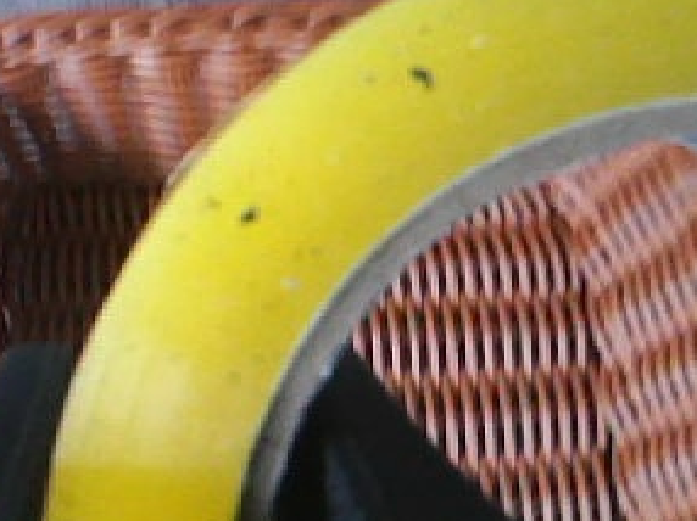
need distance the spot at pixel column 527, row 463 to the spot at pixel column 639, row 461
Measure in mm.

About 30 mm

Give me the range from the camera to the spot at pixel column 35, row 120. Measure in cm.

About 35.5 cm

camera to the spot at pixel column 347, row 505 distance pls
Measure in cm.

About 8.5 cm

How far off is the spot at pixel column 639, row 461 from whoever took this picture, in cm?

About 34.8 cm

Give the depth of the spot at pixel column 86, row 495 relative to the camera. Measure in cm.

About 8.6 cm

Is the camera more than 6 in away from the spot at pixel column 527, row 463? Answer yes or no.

Yes

